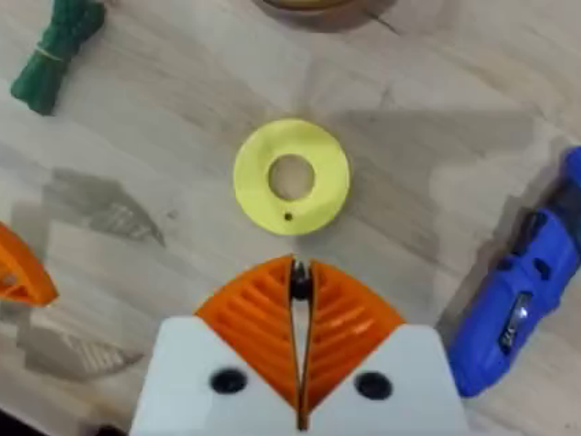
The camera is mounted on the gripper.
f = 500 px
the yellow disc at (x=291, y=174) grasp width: 3 inches.
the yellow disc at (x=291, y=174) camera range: 15 inches.
